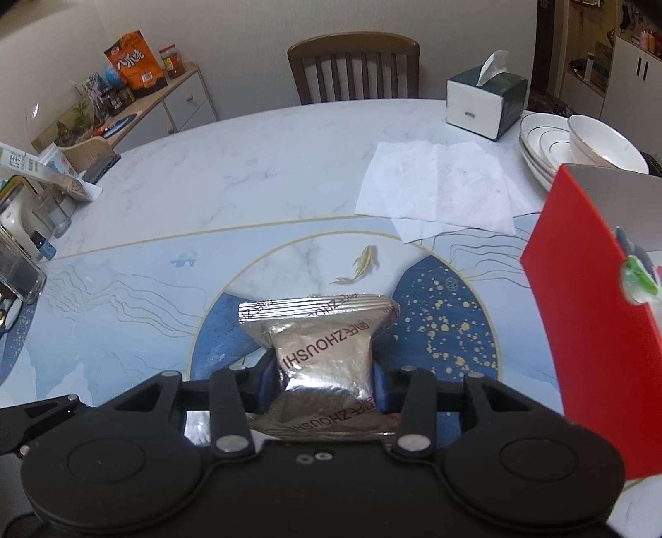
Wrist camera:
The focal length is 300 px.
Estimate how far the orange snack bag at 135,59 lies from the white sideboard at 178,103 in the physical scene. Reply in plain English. approx 253 millimeters
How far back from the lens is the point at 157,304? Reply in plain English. It's about 285 millimeters away.
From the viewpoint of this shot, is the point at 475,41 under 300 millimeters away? No
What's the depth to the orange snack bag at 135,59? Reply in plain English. That's 682 millimeters.
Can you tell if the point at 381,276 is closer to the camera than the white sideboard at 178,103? Yes
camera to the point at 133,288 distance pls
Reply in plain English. Roughly 304 millimeters from the viewpoint.
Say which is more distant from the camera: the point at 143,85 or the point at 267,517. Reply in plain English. the point at 143,85
